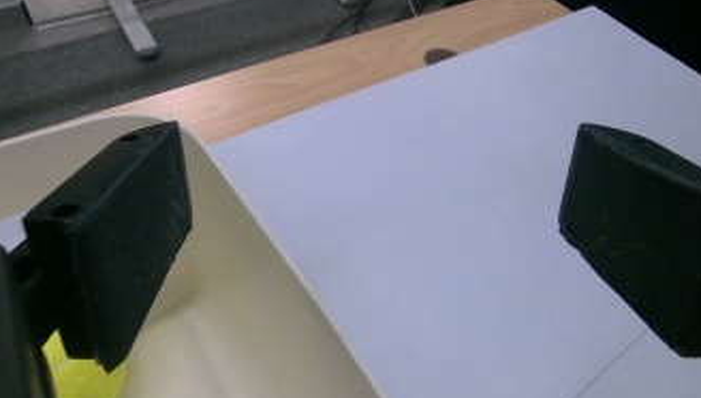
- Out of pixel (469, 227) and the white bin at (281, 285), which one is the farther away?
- Pixel (469, 227)
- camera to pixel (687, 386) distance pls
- About 307 mm
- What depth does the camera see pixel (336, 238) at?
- About 339 mm
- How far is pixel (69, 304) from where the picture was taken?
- About 68 mm
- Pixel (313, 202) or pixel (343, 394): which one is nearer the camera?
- Pixel (343, 394)
